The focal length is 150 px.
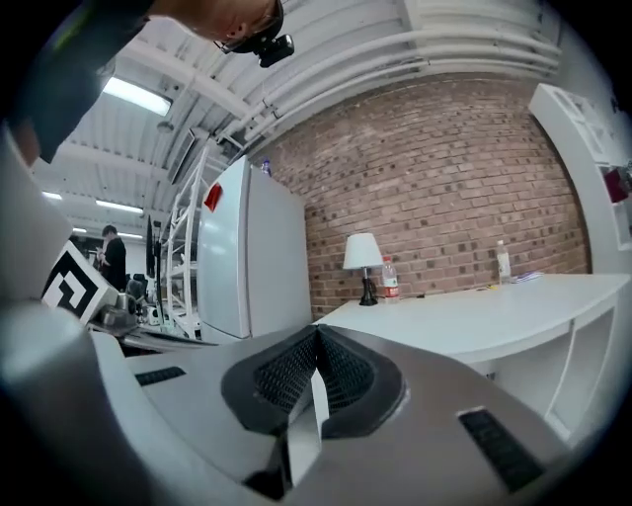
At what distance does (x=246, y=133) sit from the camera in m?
1.353

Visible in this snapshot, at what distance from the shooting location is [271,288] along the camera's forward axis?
690 mm

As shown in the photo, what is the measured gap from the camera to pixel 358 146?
96.5 centimetres

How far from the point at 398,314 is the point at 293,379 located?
1.779 ft

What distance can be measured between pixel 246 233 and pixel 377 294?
30.04 inches

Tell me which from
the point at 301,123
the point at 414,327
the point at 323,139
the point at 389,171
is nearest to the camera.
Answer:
the point at 414,327

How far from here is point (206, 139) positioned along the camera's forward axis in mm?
1350

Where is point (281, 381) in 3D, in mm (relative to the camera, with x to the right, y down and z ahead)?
(-18, 67, 61)

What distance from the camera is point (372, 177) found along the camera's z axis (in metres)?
0.903

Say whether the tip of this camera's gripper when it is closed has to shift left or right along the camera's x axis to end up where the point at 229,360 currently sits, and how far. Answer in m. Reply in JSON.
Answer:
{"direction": "left", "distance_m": 0.033}

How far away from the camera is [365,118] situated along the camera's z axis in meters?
0.951

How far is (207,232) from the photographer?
0.720 meters

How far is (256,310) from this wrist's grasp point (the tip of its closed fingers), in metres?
0.584

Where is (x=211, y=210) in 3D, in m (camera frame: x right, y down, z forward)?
(-0.582, -0.224, 0.709)

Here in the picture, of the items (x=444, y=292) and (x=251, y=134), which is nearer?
(x=444, y=292)

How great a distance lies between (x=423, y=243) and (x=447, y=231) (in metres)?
0.157

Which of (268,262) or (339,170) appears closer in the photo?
(268,262)

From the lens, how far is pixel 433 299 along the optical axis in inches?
22.81

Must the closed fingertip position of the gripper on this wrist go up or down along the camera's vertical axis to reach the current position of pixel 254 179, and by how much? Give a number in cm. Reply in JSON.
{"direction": "up", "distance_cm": 41.7}

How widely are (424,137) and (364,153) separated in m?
0.432

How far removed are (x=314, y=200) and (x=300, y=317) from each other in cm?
84.1

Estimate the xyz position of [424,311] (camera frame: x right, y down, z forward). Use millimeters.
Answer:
(387, 218, 456)

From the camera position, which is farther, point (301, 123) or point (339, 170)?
point (301, 123)

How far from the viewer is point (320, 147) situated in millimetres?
1142

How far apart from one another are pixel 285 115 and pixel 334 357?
1795 mm

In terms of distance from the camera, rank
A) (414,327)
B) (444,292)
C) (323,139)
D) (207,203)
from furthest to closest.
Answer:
(323,139)
(207,203)
(444,292)
(414,327)

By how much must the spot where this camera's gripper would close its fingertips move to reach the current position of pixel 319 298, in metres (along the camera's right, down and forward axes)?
(0.019, 0.277, 0.912)
